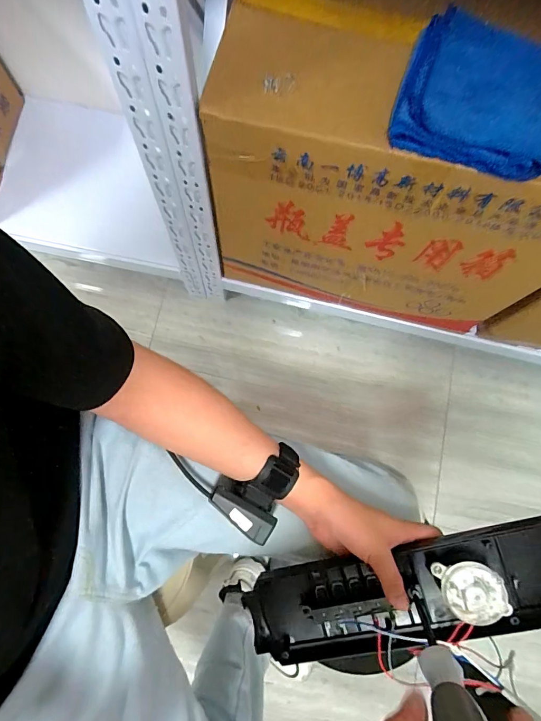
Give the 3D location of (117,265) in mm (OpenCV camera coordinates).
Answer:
(-397, -243, 987)

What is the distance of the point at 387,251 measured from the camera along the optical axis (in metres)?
0.690

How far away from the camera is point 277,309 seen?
1.062m

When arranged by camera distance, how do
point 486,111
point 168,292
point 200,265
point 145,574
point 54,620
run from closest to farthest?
point 54,620
point 145,574
point 486,111
point 200,265
point 168,292

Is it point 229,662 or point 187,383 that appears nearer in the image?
point 187,383

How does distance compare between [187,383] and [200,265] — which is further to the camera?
[200,265]

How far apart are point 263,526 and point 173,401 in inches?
6.07

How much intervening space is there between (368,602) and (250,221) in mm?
611

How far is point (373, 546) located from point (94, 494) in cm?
27.9

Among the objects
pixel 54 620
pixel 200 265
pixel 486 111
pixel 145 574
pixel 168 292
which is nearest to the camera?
pixel 54 620

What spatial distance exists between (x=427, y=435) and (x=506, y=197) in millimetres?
655

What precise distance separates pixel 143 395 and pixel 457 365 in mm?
986

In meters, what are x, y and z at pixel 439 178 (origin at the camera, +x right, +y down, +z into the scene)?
(0.209, -0.226, 0.509)

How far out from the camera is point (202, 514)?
0.394 metres

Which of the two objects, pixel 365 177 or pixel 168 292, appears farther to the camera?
pixel 168 292

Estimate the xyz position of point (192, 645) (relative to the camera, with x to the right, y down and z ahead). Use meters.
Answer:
(-0.184, 0.671, 0.848)

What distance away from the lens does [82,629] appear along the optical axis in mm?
355

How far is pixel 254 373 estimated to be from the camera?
1.040 meters

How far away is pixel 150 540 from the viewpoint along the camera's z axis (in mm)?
410

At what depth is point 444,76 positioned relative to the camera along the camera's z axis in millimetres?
495

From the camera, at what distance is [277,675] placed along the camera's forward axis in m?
0.872

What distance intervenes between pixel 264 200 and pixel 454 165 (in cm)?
27.9

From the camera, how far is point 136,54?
44.9 centimetres
